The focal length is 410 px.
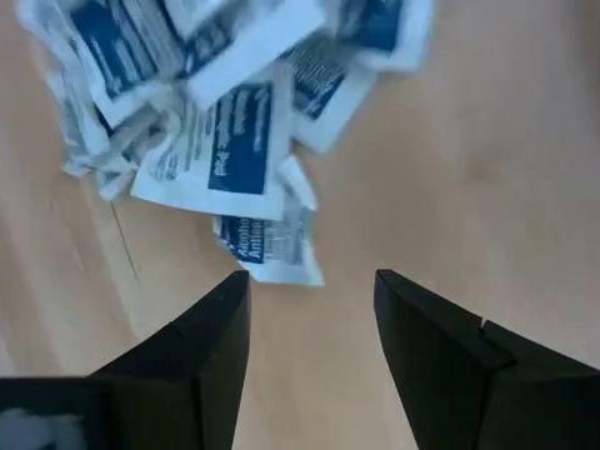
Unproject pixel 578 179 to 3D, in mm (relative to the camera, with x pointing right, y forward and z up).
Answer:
(80, 120, 13)

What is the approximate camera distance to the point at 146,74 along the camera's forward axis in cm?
12.6

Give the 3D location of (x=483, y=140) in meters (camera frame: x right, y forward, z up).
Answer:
(0.055, 0.124, 0.025)

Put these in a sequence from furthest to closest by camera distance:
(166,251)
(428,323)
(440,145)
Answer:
1. (166,251)
2. (440,145)
3. (428,323)

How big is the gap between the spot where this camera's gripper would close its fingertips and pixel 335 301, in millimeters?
35

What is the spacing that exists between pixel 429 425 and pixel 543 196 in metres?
0.077

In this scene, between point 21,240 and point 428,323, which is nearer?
point 428,323

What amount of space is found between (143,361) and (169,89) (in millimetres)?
91

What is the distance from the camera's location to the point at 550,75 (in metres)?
0.118

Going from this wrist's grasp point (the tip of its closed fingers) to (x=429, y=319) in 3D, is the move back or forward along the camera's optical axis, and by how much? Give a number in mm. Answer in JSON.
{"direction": "back", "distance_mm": 26}

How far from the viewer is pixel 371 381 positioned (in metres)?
0.145

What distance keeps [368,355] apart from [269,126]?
0.278ft

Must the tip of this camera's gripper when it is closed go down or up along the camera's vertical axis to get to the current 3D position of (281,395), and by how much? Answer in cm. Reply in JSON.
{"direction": "down", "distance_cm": 4.6}

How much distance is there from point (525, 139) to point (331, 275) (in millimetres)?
72

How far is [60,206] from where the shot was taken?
166mm

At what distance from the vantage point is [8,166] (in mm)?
169

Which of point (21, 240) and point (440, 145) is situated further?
point (21, 240)

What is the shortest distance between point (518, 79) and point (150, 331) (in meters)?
0.157

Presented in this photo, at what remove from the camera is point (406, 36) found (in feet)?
0.391

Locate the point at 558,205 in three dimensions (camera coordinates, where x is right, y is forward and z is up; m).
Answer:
(0.076, 0.123, 0.006)

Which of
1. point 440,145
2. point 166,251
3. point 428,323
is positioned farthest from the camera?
point 166,251

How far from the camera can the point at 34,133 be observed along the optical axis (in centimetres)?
16.3

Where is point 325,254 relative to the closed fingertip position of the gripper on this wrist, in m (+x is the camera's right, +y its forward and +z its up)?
(0.003, 0.032, 0.008)

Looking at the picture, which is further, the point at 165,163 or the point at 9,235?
the point at 9,235

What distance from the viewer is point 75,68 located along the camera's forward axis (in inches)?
5.37

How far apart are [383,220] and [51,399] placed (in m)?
0.113

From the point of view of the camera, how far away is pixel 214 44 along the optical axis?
0.110 metres
